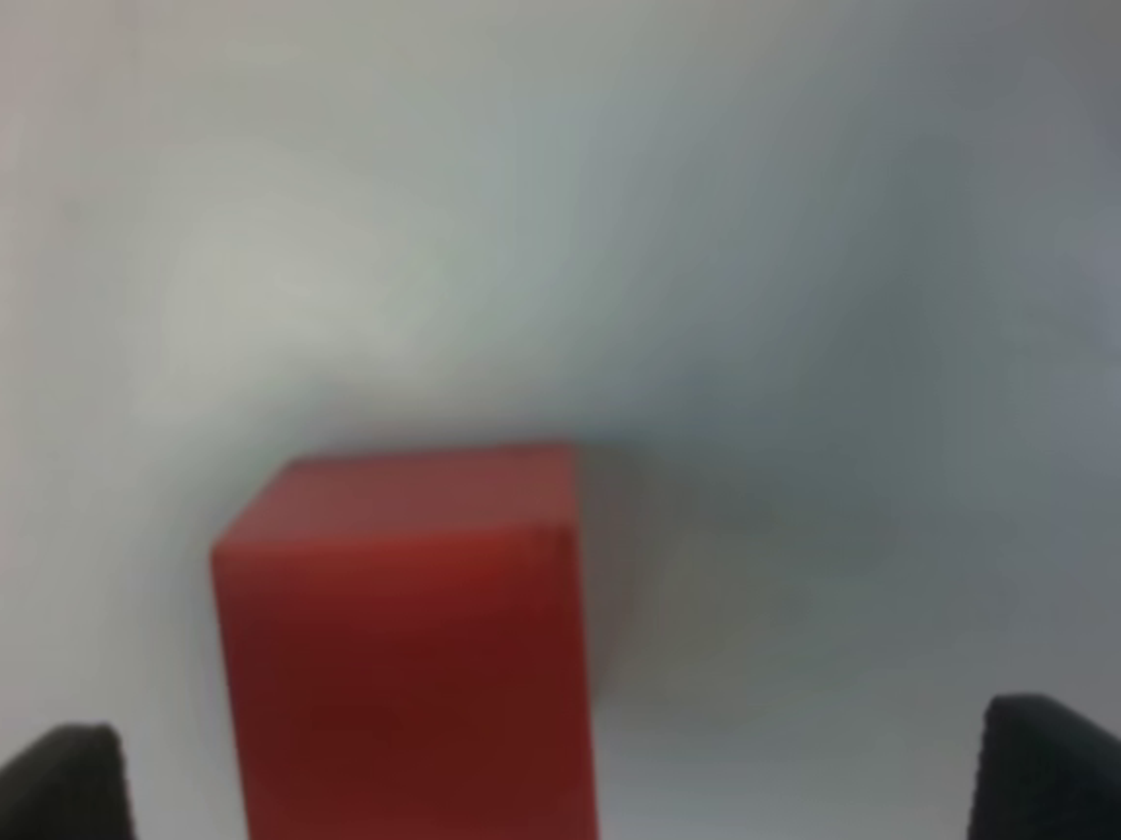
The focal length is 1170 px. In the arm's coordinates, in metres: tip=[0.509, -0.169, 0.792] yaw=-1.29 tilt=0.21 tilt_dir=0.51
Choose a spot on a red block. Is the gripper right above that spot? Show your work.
Red block: pixel (400, 589)
Where the gripper would land: (539, 733)
Offset right in the image ≈ -0.015 m
Offset up in the image ≈ 0.016 m
Image right, in the arm's axes = (cos(yaw), sin(yaw)) = (cos(-1.29), sin(-1.29)) = (0.277, -0.961)
Image up, in the arm's axes = (-sin(yaw), cos(yaw)) = (0.961, 0.277)
Move = offset right × image right + offset up × image up = -0.015 × (0.277, -0.961) + 0.016 × (0.961, 0.277) = (0.011, 0.019) m
Goal = tip + move = (0.509, -0.169) + (0.011, 0.019) = (0.520, -0.150) m
Distance to move = √(0.011² + 0.019²) = 0.022 m
Lined up (within 0.02 m)? 0.022 ≥ 0.02, so no
